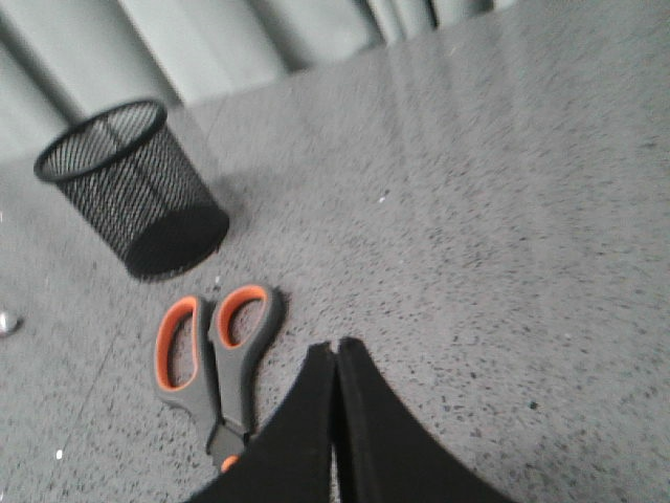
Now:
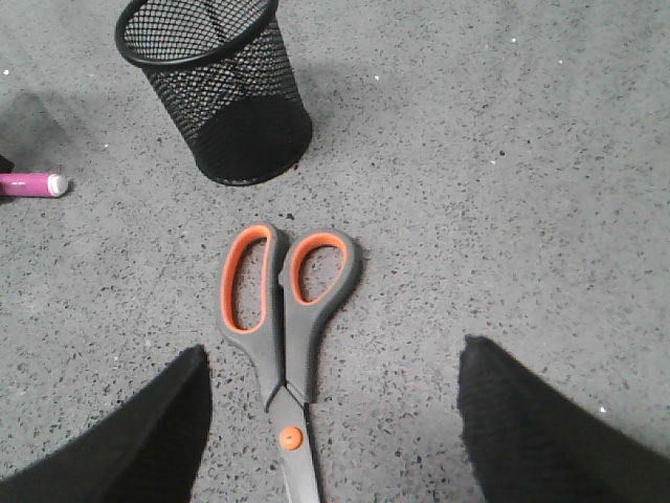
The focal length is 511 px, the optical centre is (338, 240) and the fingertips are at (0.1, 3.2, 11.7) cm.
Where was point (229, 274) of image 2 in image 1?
[162, 346]
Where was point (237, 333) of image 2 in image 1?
[172, 392]
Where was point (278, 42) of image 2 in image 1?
[174, 143]
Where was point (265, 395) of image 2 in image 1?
[204, 437]
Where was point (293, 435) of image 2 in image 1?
[230, 461]
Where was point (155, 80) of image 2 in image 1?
[70, 192]
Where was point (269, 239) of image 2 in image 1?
[195, 306]
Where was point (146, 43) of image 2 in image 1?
[61, 167]
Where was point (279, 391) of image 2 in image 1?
[218, 431]
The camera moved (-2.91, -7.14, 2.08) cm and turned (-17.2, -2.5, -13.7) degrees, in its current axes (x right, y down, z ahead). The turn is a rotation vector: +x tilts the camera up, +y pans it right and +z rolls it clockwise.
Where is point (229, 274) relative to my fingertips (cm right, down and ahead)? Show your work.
Match in image 1: (162, 346)
Lens distortion: small
With the camera's turn undone = (162, 346) rotated by (17.2, 2.5, 13.7) degrees = (186, 151)
Disparity in y = 151 - 274 = -123 px
Pixels from centre = 151 - 240 = -89 px
Depth = (focal length * move down - pixels from centre * move ahead) / disparity = (511 * (-7.14) - (-89) * 2.08) / (-123) = (-3648.54 - (-185.12)) / (-123) = -3463.42 / (-123) = 28.2 cm
Right of the camera = (x - centre x) * depth / focal length = (229 - 338) * 28.2 / 511 = -6.0 cm
Down from the camera = (y - centre y) * depth / focal length = (274 - 240) * 28.2 / 511 = 1.9 cm
Offset = (right, down, depth) - fingertips = (-6.0, 1.9, 28.2) - (0.1, 3.2, 11.7) = (-6.1, -1.3, 16.5) cm
Between the fingers? no
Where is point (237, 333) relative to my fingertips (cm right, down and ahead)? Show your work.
Match in image 1: (172, 392)
Lens distortion: small
With the camera's turn undone = (172, 392) rotated by (17.2, 2.5, 13.7) degrees = (189, 196)
Disparity in y = 196 - 333 = -137 px
Pixels from centre = 196 - 240 = -44 px
Depth = (focal length * move down - pixels from centre * move ahead) / disparity = (511 * (-7.14) - (-44) * 2.08) / (-137) = (-3648.54 - (-91.52)) / (-137) = -3557.02 / (-137) = 26.0 cm
Right of the camera = (x - centre x) * depth / focal length = (237 - 338) * 26.0 / 511 = -5.1 cm
Down from the camera = (y - centre y) * depth / focal length = (333 - 240) * 26.0 / 511 = 4.7 cm
Offset = (right, down, depth) - fingertips = (-5.1, 4.7, 26.0) - (0.1, 3.2, 11.7) = (-5.2, 1.5, 14.3) cm
Between the fingers? no
